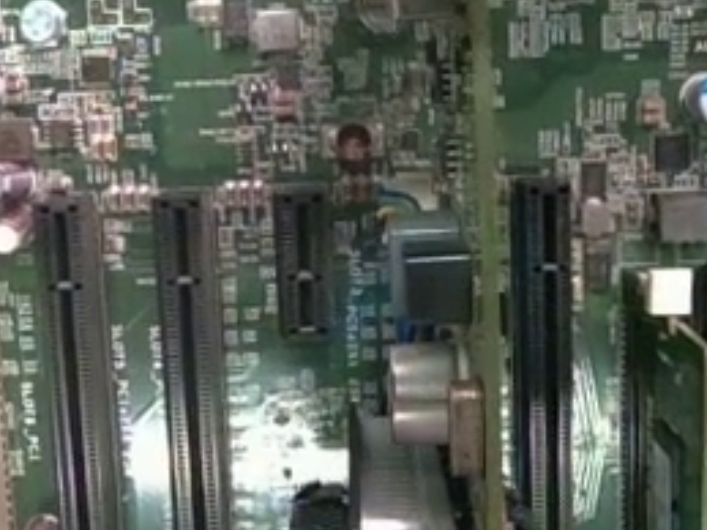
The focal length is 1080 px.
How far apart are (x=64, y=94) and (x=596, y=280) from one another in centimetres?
9.8

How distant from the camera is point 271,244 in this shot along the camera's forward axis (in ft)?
0.62

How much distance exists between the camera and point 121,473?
19.6 cm

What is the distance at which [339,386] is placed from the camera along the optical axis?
19.4 cm

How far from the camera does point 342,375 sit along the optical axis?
0.635ft

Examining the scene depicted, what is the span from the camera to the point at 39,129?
185 mm

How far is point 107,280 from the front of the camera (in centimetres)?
18.9

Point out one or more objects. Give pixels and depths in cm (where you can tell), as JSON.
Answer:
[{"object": "motherboard", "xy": [159, 72], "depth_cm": 18.3}, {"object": "gpu", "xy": [473, 321]}]

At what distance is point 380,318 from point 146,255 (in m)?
0.04

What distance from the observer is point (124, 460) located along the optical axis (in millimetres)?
195

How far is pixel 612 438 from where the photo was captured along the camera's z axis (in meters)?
0.20

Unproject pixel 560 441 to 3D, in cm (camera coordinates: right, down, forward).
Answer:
(3.6, 3.1, 19.0)

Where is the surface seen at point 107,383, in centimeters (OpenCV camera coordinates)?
(-4.4, 2.1, 19.3)

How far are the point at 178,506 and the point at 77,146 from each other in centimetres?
6.7

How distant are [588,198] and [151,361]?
8.2cm
